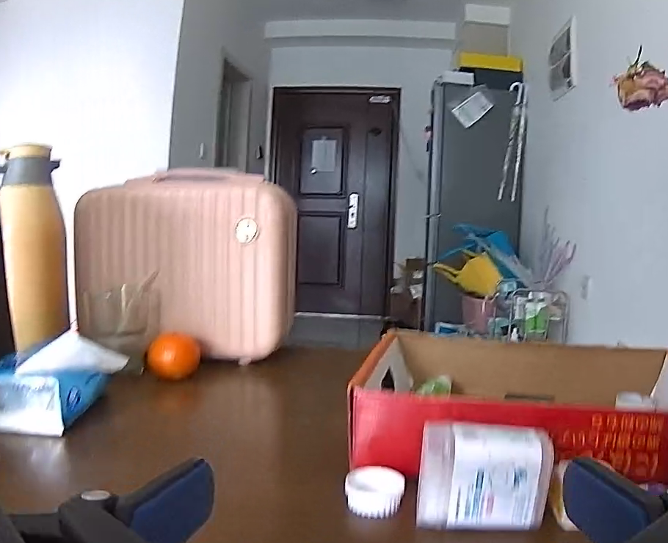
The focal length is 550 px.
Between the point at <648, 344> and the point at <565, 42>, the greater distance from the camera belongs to the point at <565, 42>.
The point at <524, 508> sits 30.6 cm from the camera.
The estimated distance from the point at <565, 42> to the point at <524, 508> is 241.5 cm.
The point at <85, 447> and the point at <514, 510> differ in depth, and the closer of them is the point at <514, 510>.
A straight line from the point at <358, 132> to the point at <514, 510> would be 485.1 cm long.
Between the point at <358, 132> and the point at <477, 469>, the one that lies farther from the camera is the point at <358, 132>.
